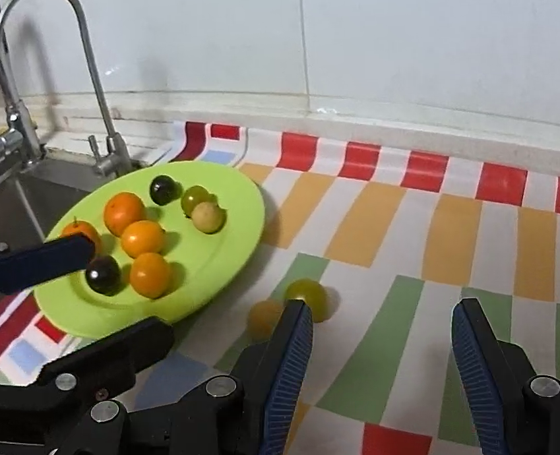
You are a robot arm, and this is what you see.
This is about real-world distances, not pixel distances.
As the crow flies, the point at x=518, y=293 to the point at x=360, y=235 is 13.1 cm.
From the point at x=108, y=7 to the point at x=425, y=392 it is 55.6 cm.
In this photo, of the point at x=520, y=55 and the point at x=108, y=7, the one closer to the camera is the point at x=520, y=55.
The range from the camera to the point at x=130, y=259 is 33.1 cm.
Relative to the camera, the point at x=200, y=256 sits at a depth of 31.9 cm.
